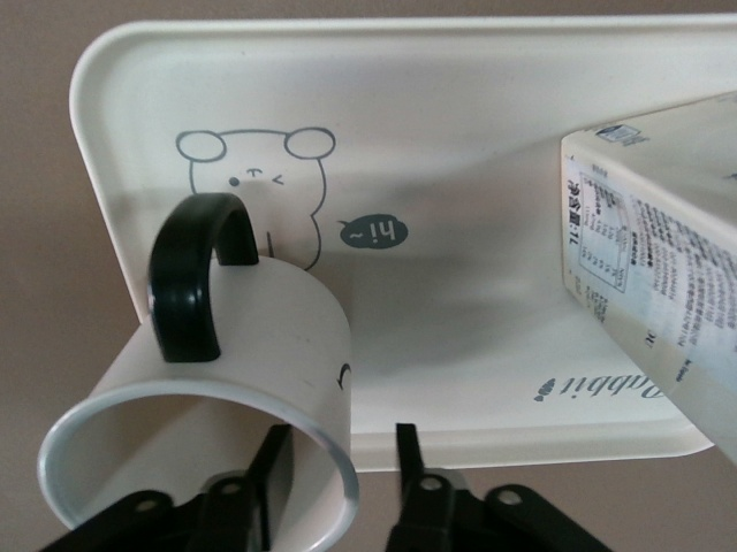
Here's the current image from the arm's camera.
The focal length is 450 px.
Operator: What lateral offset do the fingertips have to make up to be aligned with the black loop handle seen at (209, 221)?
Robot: 3.6 cm left
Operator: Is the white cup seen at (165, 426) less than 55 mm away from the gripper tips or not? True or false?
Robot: False
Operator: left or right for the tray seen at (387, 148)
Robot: Right
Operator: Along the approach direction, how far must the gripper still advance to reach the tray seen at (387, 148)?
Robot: About 1.6 cm
